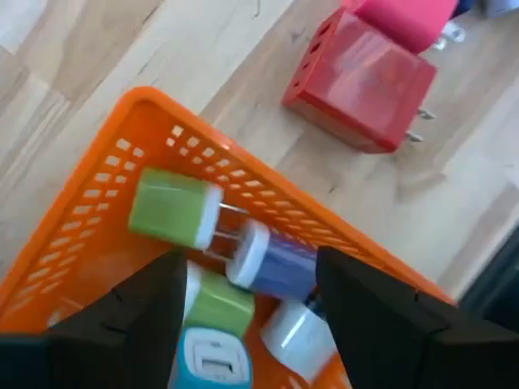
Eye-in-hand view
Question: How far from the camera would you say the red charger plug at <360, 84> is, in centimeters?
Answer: About 15.4 centimeters.

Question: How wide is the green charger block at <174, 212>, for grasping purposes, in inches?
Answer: About 1.4 inches.

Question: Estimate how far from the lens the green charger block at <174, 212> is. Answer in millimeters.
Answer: About 148 millimeters.

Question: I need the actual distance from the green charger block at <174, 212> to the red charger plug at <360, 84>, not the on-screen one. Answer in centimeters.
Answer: About 9.9 centimeters.

